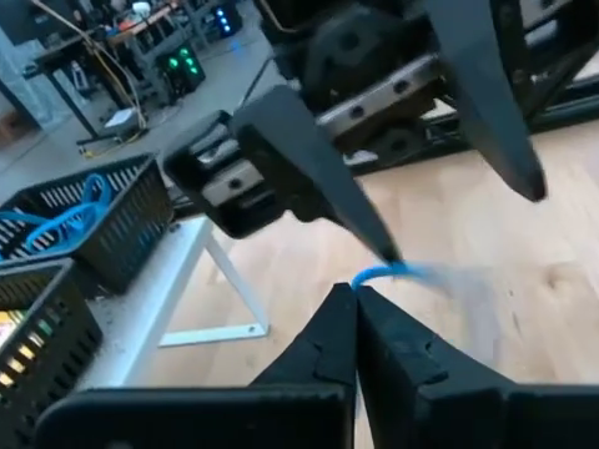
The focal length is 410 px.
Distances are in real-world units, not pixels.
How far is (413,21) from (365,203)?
0.268 feet

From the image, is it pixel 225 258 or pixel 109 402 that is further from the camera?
pixel 225 258

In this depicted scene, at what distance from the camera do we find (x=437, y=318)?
32.6cm

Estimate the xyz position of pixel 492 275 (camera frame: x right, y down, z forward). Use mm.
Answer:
(165, 43, 337)

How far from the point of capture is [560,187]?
382mm

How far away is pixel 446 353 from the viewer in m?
0.066

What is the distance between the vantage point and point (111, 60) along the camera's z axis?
4130 mm

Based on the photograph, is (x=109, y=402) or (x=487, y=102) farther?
(x=487, y=102)

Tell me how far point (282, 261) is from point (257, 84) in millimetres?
3526

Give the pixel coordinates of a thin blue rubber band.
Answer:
(399, 273)

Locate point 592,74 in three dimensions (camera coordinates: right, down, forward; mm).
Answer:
(355, -183, 472)

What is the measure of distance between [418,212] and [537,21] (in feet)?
0.947

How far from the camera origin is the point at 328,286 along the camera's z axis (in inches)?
15.81

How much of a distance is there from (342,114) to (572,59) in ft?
0.307

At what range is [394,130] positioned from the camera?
0.170 m

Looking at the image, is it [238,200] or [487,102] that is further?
[238,200]

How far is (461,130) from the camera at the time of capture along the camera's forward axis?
1.599ft

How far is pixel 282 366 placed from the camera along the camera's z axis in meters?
0.064
